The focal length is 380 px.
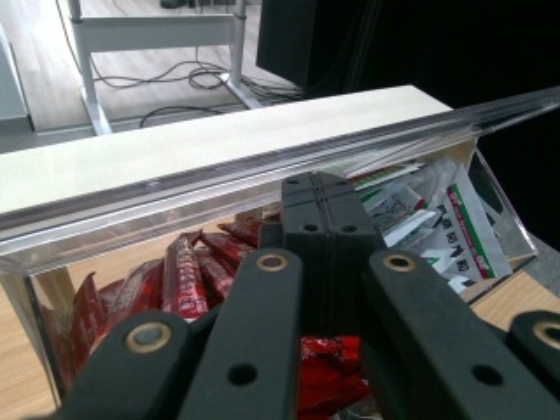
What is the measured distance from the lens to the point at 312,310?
0.091 m

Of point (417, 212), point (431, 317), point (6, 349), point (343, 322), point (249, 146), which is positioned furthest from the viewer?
point (6, 349)

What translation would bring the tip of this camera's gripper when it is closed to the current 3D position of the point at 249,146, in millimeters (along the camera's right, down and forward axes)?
(-28, -40, 79)

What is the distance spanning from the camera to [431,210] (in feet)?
0.767

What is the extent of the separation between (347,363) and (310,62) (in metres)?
1.821

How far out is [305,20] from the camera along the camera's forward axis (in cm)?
173.9

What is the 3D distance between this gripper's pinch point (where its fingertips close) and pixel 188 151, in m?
0.095

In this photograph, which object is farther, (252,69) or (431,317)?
(252,69)

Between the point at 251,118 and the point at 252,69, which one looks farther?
the point at 252,69

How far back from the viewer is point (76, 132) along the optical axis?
5.500 ft

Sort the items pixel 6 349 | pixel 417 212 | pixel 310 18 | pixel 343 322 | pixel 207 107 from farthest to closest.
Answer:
1. pixel 207 107
2. pixel 310 18
3. pixel 6 349
4. pixel 417 212
5. pixel 343 322

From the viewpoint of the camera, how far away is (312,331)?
0.304 feet

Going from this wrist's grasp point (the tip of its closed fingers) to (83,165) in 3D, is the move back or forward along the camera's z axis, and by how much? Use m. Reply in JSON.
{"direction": "forward", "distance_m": 0.050}

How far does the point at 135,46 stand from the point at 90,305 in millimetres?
1852

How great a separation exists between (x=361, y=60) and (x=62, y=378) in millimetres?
1670

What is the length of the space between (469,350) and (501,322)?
1.561 ft

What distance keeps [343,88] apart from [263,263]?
1793 millimetres

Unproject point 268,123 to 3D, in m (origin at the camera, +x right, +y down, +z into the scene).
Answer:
(-0.006, -0.048, 0.211)

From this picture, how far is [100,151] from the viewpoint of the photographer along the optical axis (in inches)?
6.78

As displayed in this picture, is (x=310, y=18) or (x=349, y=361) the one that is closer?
(x=349, y=361)

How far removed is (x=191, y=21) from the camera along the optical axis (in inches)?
71.42

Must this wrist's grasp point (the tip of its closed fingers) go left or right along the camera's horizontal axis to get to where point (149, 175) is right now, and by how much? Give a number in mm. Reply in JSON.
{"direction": "left", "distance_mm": 68}

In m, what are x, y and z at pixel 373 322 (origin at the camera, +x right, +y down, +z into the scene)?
(0.020, 0.024, 0.079)

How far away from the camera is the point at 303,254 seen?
0.288 ft

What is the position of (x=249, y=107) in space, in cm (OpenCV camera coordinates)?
(-16.6, -56.0, 208.1)

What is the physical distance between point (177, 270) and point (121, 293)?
29mm

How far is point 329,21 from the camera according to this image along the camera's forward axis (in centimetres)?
166.3
